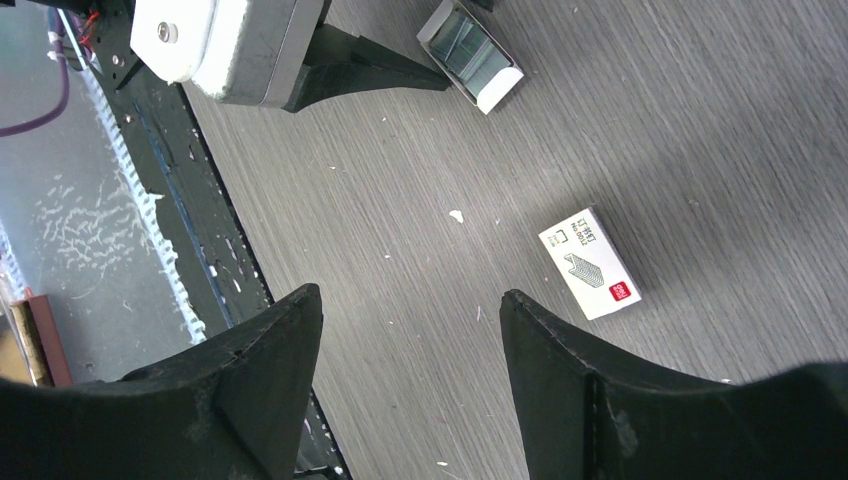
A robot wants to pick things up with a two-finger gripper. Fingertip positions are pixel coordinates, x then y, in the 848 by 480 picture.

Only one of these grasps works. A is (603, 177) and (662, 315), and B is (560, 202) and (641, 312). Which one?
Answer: B

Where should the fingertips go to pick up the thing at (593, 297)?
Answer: [[550, 280], [638, 238]]

